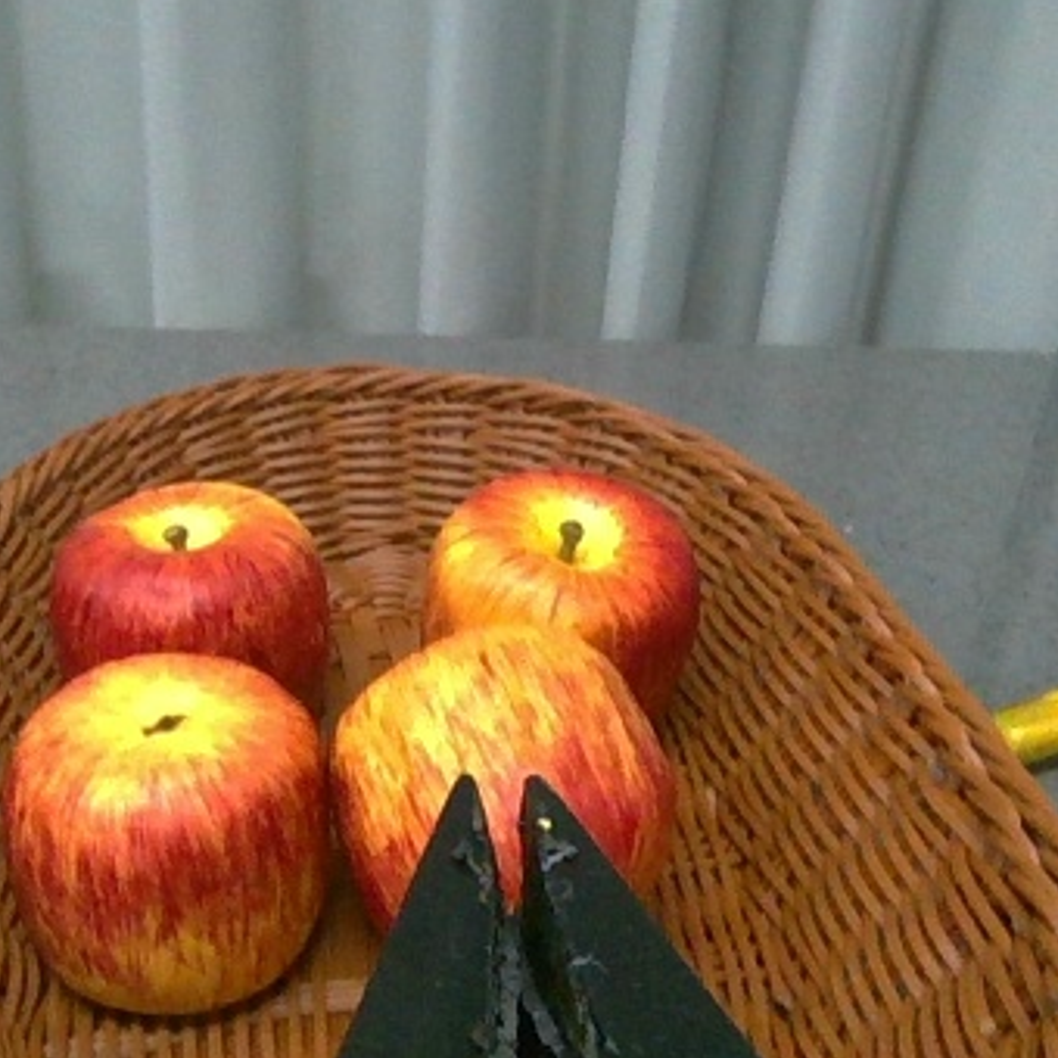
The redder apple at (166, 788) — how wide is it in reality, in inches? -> about 2.5 in
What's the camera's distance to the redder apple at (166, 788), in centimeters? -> about 23.1 cm
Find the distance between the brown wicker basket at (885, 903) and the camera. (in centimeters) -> about 25.5 cm
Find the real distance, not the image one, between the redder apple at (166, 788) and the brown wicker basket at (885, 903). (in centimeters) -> about 14.9 cm
